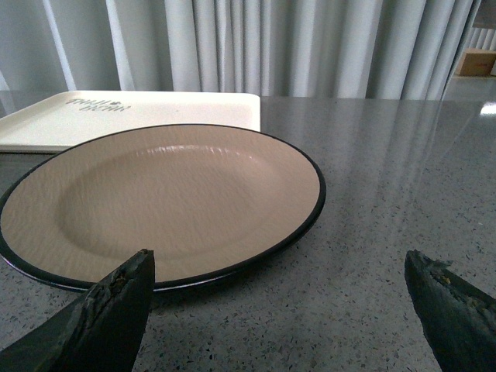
I need to line up with the plate at (156,198). How far sideways?
About 0.087m left, I think.
How far does the hand need to go straight ahead to be even with the plate at (156,198)?
Around 0.147m to go.
